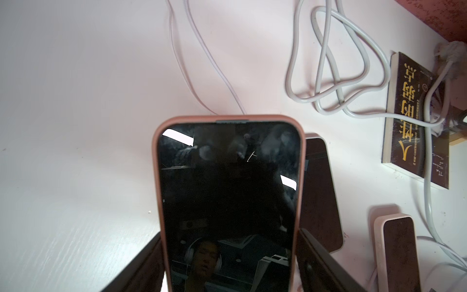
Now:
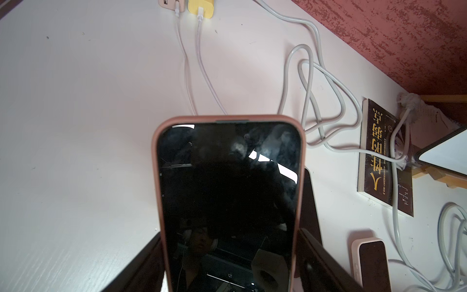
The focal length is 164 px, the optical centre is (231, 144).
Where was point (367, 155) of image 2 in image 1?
[395, 120]
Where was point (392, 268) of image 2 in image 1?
[420, 245]
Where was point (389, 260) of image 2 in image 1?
[417, 238]
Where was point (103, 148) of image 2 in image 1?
[81, 123]
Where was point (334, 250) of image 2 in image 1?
[354, 228]
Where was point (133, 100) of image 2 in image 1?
[112, 67]
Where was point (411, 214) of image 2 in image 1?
[446, 187]
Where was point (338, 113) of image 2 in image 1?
[360, 71]
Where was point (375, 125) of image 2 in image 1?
[406, 83]
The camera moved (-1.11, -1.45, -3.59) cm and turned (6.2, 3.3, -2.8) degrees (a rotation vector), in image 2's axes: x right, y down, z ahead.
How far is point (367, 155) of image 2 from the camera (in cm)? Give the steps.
Same point in image 1: (395, 120)
Lens distortion: small
With the camera's turn undone = (395, 120) rotated by (-6.2, -3.3, 2.8) degrees = (377, 146)
Parallax in x = 377 − 367 = 10 px
Pixels from centre = 377 − 231 = 146 px
Depth = (focal length × move right − pixels from centre × move ahead) / parallax = (164 × (-1.11) − 146 × (-3.59)) / 10 = (-182.04 − (-524.14)) / 10 = 342.1 / 10 = 34.2 cm
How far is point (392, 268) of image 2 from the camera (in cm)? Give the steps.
Same point in image 1: (420, 245)
Lens distortion: small, but non-square pixels can throw off triangulation
Depth ≈ 31.1 cm
